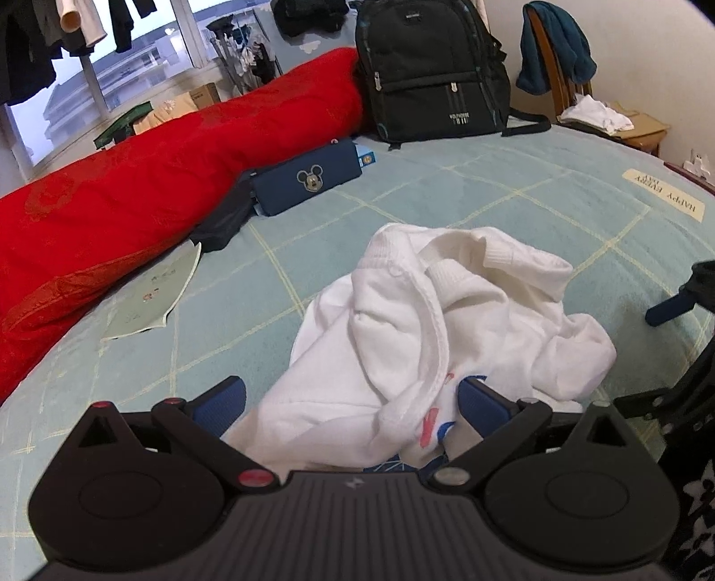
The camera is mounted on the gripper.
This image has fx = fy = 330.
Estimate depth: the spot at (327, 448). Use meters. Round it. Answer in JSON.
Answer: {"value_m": 0.14}
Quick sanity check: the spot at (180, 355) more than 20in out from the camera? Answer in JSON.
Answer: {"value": false}
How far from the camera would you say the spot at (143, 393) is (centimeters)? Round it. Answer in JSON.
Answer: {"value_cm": 31}
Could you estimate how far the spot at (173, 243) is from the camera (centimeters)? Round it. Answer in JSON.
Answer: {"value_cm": 59}
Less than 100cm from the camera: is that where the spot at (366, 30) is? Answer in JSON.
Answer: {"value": true}
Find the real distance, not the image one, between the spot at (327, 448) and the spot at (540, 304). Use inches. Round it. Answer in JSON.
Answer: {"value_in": 6}
